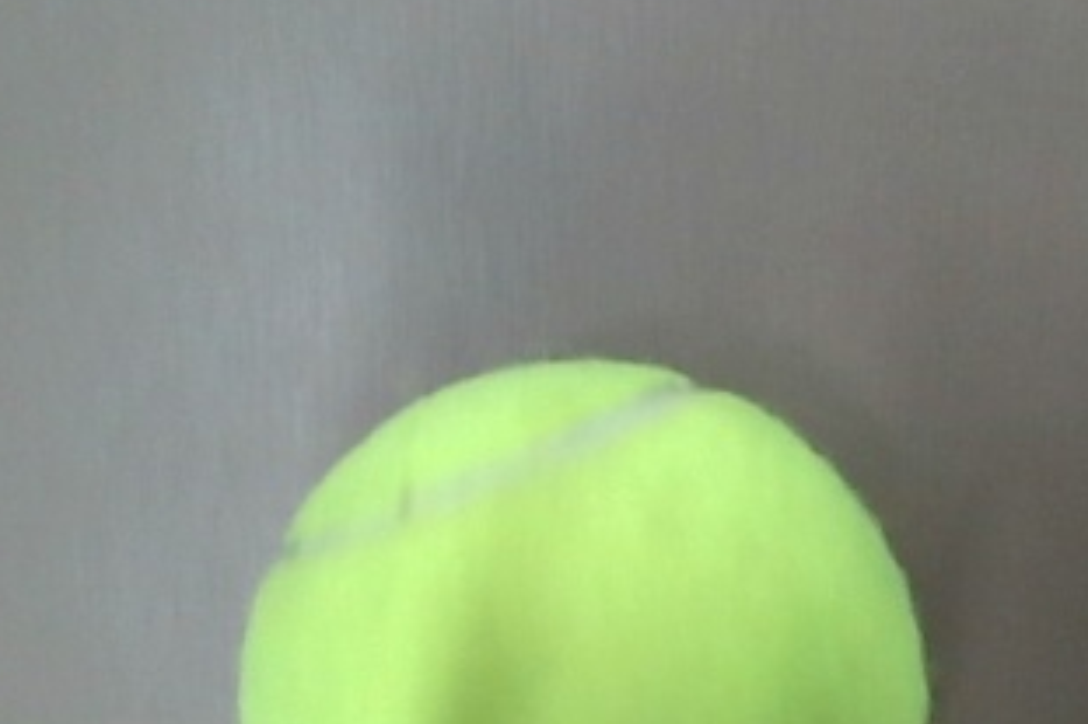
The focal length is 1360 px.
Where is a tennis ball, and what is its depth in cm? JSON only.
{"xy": [589, 676], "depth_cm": 12.2}
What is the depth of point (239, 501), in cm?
15.5
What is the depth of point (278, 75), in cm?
15.3
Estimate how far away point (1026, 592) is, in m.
0.162
